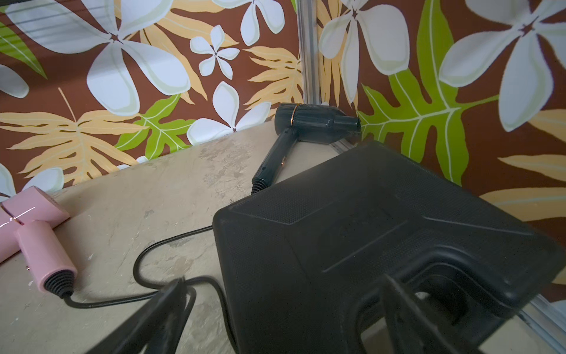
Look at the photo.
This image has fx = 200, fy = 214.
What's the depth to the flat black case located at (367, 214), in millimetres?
Approximately 182 millimetres.
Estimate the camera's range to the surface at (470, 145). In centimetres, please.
Close to 22.3 centimetres.
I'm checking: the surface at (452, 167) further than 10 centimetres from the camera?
Yes.
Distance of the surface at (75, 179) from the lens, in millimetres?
It's roughly 471 millimetres from the lens.
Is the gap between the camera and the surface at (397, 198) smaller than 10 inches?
Yes.
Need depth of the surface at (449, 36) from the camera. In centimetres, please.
20.8 centimetres from the camera.
